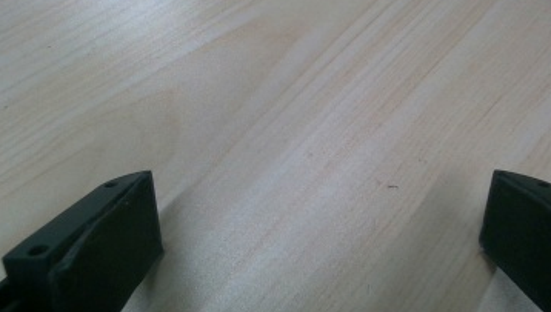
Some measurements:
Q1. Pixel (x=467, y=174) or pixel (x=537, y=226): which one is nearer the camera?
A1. Pixel (x=537, y=226).

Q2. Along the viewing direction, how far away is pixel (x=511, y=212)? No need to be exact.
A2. Approximately 7 cm.

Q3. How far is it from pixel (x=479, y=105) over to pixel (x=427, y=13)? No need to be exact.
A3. Approximately 5 cm.

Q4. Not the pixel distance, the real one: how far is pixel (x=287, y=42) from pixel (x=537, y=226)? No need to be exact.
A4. Approximately 11 cm.

